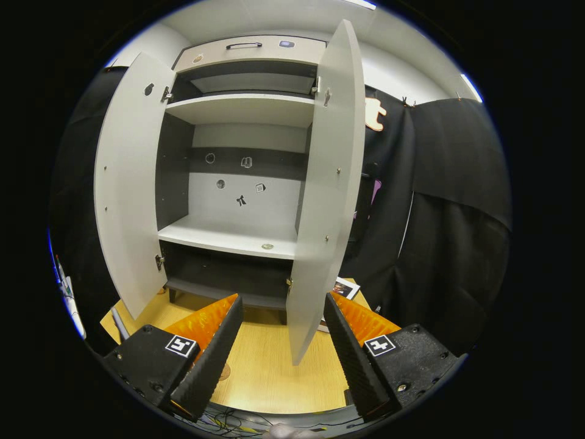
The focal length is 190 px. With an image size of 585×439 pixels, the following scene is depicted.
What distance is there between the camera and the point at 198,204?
0.727 metres

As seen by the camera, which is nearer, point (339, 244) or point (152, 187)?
point (339, 244)

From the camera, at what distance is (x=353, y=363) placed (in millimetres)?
62

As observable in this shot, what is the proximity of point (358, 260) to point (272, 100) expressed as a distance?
113.7 cm

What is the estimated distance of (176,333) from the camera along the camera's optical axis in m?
0.070

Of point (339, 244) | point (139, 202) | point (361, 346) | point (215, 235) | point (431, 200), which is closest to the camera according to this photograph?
point (361, 346)

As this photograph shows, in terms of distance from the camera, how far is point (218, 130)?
63.6 cm

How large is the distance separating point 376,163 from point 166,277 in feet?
4.156

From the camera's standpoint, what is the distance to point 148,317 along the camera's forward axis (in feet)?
1.354

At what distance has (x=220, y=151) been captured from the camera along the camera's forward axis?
2.191ft

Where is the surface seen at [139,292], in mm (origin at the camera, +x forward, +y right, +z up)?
(355, -462, -241)

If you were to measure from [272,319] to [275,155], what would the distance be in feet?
2.307

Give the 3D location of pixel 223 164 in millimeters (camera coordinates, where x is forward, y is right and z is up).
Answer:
(687, -277, 259)

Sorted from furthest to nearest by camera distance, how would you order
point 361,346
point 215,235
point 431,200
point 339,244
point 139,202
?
point 431,200 > point 215,235 > point 139,202 > point 339,244 > point 361,346

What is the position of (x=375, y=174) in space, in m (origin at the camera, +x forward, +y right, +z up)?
(1.009, 0.506, 0.322)

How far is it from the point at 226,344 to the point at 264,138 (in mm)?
745

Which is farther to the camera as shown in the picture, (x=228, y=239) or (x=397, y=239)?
(x=397, y=239)

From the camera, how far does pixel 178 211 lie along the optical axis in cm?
63.2

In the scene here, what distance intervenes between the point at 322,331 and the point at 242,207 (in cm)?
63.0

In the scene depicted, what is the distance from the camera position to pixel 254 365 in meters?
0.342

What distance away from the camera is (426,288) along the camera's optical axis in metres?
0.822

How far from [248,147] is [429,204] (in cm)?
109.2

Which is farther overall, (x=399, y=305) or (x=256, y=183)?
(x=399, y=305)
